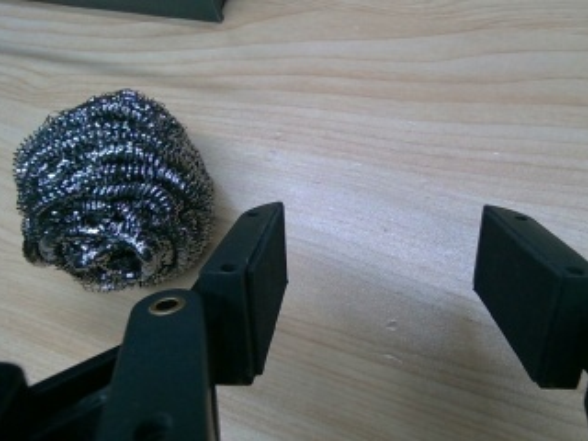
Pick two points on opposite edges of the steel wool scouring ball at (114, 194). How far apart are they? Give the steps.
Actual size ≈ 5.7 cm
Endpoints: (102, 96), (126, 286)
Size in pixels = sqrt((126 - 102)^2 + (286 - 96)^2) = 192 px
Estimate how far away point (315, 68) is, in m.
0.17
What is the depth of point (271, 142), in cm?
15.7
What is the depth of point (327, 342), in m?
0.12
